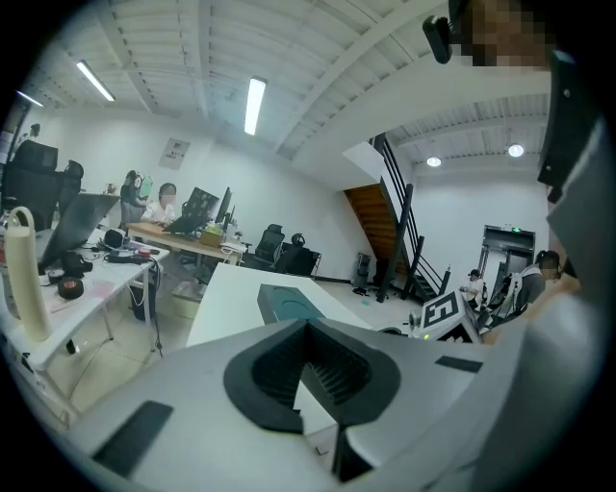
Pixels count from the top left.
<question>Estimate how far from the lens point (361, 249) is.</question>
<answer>5.84 m</answer>
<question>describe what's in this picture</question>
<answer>A fisheye view past a gripper's jaws into a white-walled office with desks, monitors, office chairs, a few people and a staircase.</answer>
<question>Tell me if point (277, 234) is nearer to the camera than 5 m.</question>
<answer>Yep</answer>
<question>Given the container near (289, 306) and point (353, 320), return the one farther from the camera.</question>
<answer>Point (353, 320)</answer>
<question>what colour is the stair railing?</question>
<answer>The stair railing is black.</answer>
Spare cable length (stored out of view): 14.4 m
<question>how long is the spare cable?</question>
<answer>The spare cable is 14.4 m long.</answer>
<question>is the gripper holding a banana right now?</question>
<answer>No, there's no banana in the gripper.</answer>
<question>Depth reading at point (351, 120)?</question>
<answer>1.84 m</answer>
